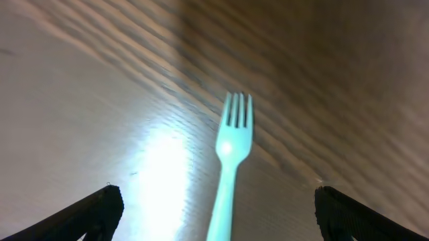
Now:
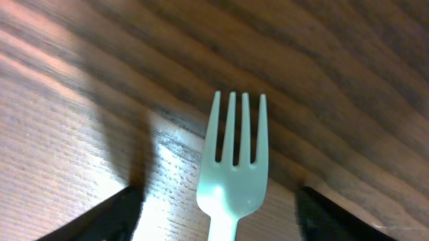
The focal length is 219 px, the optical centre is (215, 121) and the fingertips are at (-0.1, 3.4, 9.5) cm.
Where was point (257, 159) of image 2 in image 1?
[246, 125]
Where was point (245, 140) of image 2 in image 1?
[241, 116]
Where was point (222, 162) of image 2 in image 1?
[229, 126]
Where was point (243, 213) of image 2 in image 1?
[240, 159]
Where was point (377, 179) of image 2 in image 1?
[313, 146]
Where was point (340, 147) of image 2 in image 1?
[291, 126]
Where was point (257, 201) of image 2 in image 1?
[247, 149]
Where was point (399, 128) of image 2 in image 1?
[316, 114]
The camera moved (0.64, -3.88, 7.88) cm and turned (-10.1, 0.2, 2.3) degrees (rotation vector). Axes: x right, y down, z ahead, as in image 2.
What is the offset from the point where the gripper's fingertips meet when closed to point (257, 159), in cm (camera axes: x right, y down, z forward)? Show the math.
Same point in image 1: (246, 125)
Lens distortion: small
Corrected for the turn = (246, 125) rotated by (10.1, -0.2, -2.3) degrees = (245, 85)
Parallax in y = 85 - 159 = -74 px
Pixels from centre = 85 - 121 = -36 px
Depth = (focal length × move down - pixels from centre × move ahead) / parallax = (219 × (-3.88) - (-36) × 7.88) / (-74) = (-849.72 - (-283.68)) / (-74) = -566.04 / (-74) = 7.6 cm
Right of the camera = (x - centre x) × depth / focal length = (257 - 215) × 7.6 / 219 = 1.5 cm
Down from the camera = (y - centre y) × depth / focal length = (159 - 121) × 7.6 / 219 = 1.3 cm
Offset = (right, down, depth) - fingertips = (1.5, 1.3, 7.6) - (-0.1, 3.4, 9.5) = (1.6, -2.1, -1.9) cm
Between the fingers? no
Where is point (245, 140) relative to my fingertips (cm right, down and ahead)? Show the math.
Same point in image 1: (241, 116)
Lens distortion: small
Corrected for the turn = (241, 116) rotated by (10.1, -0.2, -2.3) degrees = (240, 76)
Parallax in y = 76 - 140 = -64 px
Pixels from centre = 76 - 121 = -45 px
Depth = (focal length × move down - pixels from centre × move ahead) / parallax = (219 × (-3.88) - (-45) × 7.88) / (-64) = (-849.72 - (-354.6)) / (-64) = -495.12 / (-64) = 7.7 cm
Right of the camera = (x - centre x) × depth / focal length = (245 - 215) × 7.7 / 219 = 1.1 cm
Down from the camera = (y - centre y) × depth / focal length = (140 - 121) × 7.7 / 219 = 0.7 cm
Offset = (right, down, depth) - fingertips = (1.1, 0.7, 7.7) - (-0.1, 3.4, 9.5) = (1.2, -2.7, -1.8) cm
Between the fingers? no
